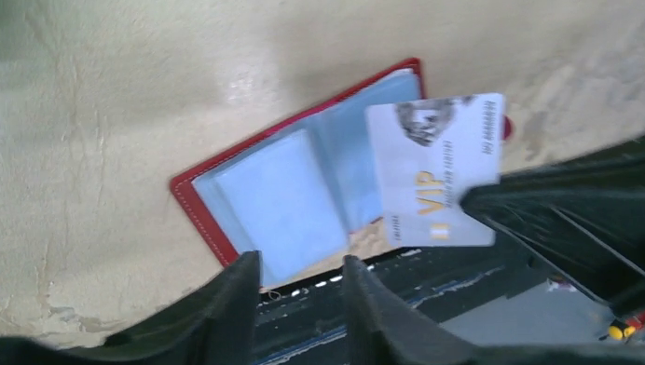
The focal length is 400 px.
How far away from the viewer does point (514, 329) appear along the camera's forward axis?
1.619ft

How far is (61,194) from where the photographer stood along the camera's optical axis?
7.39 inches

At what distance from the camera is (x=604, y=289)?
180mm

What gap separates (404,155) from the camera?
0.591 ft

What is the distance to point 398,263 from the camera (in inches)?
12.89

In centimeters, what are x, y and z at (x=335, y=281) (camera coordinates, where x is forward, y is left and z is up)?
(30.3, -0.9, -7.6)

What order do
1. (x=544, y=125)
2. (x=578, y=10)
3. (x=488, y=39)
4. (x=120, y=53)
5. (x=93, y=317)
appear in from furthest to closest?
(x=544, y=125) > (x=578, y=10) > (x=488, y=39) > (x=93, y=317) > (x=120, y=53)

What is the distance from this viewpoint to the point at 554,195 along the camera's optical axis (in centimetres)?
16.9

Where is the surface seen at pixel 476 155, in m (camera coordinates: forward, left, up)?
(0.172, -0.066, 0.012)

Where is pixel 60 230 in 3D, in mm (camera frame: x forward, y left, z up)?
(196, 130, -24)

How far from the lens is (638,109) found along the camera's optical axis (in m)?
0.39

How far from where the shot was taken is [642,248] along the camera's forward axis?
6.73 inches

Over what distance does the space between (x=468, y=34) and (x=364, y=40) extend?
75mm

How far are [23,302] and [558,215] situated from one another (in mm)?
266

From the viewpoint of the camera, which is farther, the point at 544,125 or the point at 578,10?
the point at 544,125

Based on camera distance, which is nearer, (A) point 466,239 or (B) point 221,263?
(A) point 466,239

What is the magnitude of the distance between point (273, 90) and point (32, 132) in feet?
0.36

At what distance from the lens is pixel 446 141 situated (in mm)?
171

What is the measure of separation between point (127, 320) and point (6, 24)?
0.17 meters

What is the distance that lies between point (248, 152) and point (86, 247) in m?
0.10

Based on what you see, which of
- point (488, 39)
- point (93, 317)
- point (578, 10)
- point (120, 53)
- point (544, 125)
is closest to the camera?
point (120, 53)

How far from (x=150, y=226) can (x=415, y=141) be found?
14.6 centimetres
